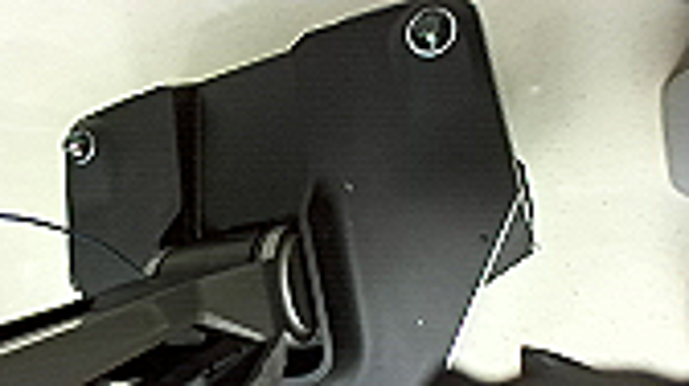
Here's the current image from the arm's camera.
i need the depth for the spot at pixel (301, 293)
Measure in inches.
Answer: 14.7 inches.
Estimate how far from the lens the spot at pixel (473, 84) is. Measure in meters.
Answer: 0.397 meters.
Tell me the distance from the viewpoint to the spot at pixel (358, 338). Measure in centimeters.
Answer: 39.9 centimeters.
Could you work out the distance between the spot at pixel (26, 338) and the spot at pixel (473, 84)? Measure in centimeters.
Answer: 41.1 centimeters.
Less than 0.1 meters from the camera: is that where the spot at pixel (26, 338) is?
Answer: No.
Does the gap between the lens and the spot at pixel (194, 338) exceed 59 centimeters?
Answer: No.
